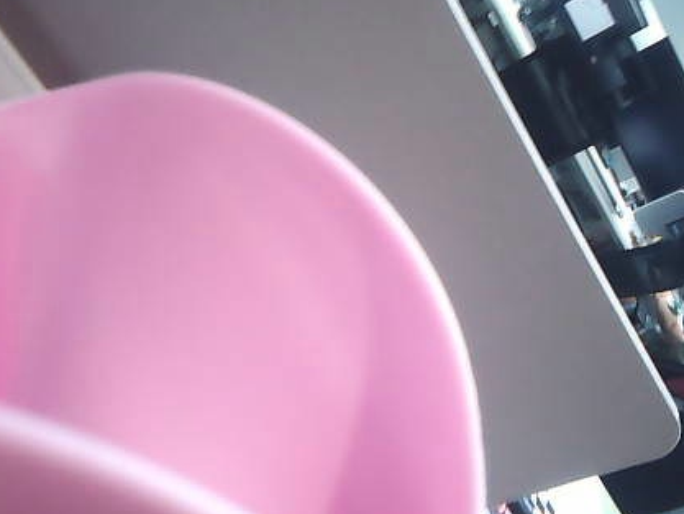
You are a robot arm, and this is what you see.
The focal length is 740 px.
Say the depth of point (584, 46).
approximately 298.8 cm

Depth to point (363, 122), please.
approximately 55.8 cm

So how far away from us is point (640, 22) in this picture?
approximately 306.9 cm

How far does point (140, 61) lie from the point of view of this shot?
approximately 59.0 cm

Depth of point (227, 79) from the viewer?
approximately 57.5 cm

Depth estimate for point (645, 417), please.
approximately 60.6 cm

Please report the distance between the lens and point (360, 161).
approximately 57.5 cm

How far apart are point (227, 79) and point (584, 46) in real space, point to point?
approximately 274.4 cm

